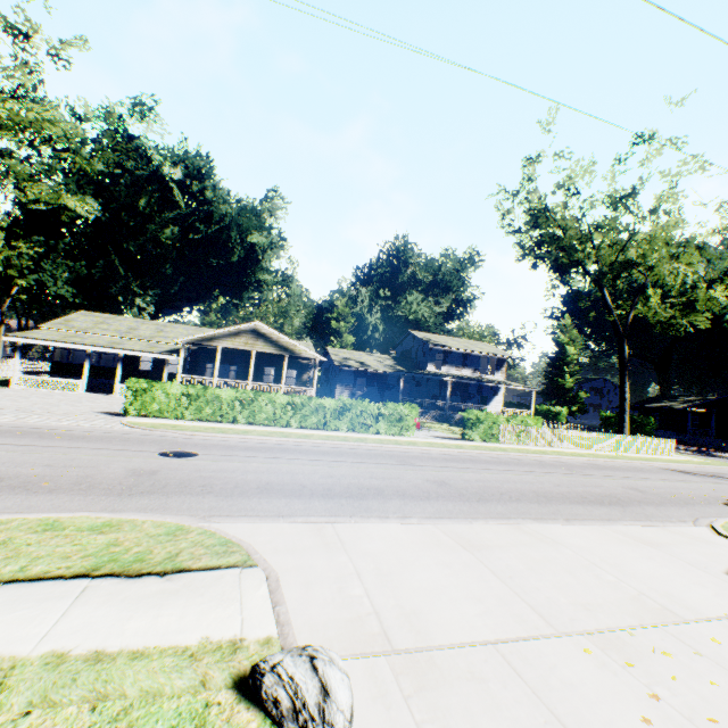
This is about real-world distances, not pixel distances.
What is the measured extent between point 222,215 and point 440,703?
5961 cm

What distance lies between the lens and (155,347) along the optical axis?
28.0m

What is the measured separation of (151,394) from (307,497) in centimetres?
1263

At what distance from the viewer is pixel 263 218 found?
5625 cm

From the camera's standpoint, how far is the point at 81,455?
9.70 metres

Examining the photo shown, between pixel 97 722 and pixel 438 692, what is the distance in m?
2.72

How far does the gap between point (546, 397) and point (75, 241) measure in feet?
243

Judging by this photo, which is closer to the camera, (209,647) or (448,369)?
(209,647)

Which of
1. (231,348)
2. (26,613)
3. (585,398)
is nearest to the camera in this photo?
(26,613)

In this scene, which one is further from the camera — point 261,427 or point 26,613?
point 261,427

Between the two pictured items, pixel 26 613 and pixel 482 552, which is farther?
pixel 482 552

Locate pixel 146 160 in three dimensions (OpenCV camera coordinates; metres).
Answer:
(-29.64, -27.63, 49.53)

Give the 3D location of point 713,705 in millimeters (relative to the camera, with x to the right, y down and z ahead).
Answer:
(3335, 3259, 3471)

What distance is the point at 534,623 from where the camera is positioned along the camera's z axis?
175 inches

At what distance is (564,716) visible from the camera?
317 cm

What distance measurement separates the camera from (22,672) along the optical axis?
2.90 m

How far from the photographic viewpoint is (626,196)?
22922mm

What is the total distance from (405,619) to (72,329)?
3379 centimetres

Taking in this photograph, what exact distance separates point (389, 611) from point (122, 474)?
23.7ft

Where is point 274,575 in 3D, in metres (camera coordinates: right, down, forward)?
(-1.16, 2.74, 4.73)

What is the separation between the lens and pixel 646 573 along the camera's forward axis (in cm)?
614

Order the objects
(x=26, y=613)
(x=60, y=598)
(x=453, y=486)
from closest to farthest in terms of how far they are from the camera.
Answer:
1. (x=26, y=613)
2. (x=60, y=598)
3. (x=453, y=486)

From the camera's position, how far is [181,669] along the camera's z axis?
3.12 meters
